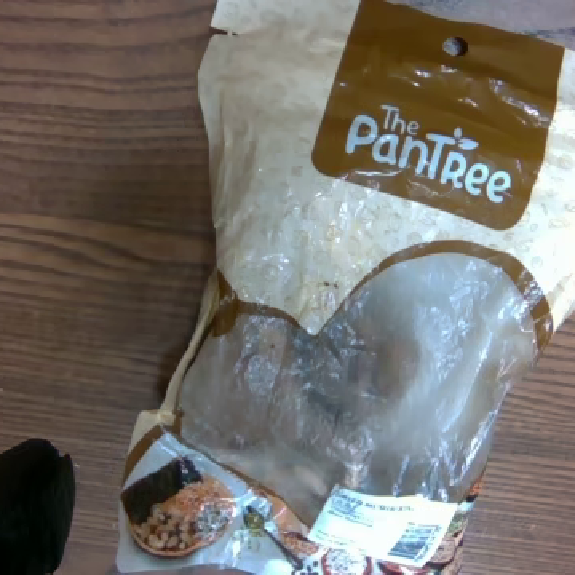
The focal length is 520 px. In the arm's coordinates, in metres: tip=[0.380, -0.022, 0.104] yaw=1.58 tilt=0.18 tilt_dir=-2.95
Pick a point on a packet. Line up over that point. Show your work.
Packet: pixel (440, 154)
Where the gripper would land: (319, 328)
Error right in the image: about 0.037 m
Error up in the image: about 0.055 m
Image right, in the arm's axes = (cos(yaw), sin(yaw)) = (cos(1.58), sin(1.58)) = (-0.009, 1.000)
Image up, in the arm's axes = (-sin(yaw), cos(yaw)) = (-1.000, -0.009)
Move = error right * image right + error up * image up = 0.037 * (-0.009, 1.000) + 0.055 * (-1.000, -0.009) = (-0.055, 0.037) m
New position = tip + move = (0.380, -0.022) + (-0.055, 0.037) = (0.325, 0.015) m
Length of the move = sqrt((-0.055)^2 + 0.037^2) = 0.066 m
Lined up to begin with (within 0.02 m)? 0.066 >= 0.02, so no
